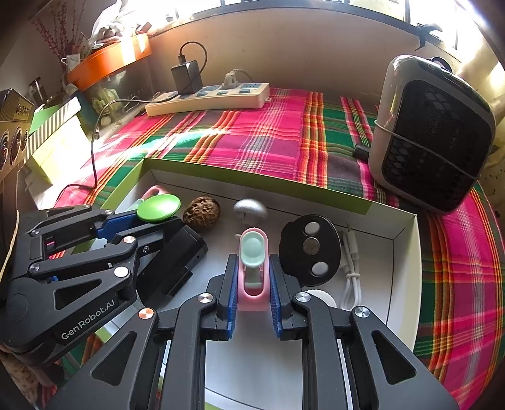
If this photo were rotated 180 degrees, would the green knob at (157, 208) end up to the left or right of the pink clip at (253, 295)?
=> right
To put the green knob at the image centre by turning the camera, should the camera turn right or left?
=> left
